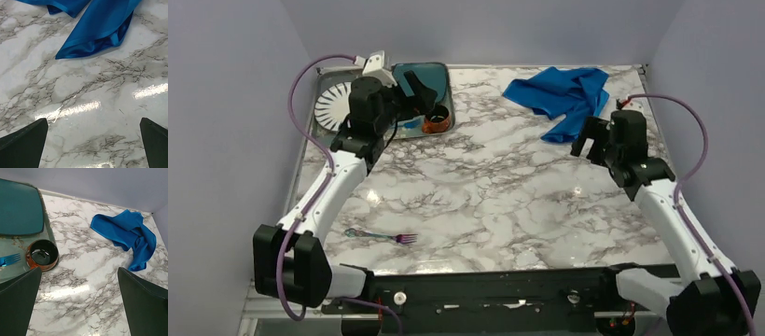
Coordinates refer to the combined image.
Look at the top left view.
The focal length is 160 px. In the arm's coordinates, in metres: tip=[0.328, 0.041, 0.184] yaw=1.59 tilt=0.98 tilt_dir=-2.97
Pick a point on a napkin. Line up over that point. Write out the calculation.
Napkin: at (94, 24)
Spot straight below the gripper: (116, 118)
Offset right in the picture ≈ -0.033 m
Offset up in the picture ≈ 0.176 m
Picture right, in the arm's axes = (cos(yaw), sin(yaw)) = (cos(1.59), sin(1.59)) = (-0.019, 1.000)
Picture up, in the arm's axes = (-sin(yaw), cos(yaw)) = (-1.000, -0.019)
Move = offset right × picture right + offset up × picture up = -0.033 × (-0.019, 1.000) + 0.176 × (-1.000, -0.019) = (-0.175, -0.036) m
Goal = tip + move = (0.328, 0.041) + (-0.175, -0.036) = (0.153, 0.005) m
Distance to move = √((-0.175)² + (-0.036)²) = 0.179 m
Lined up to begin with (within 0.02 m)? 0.179 ≥ 0.02, so no
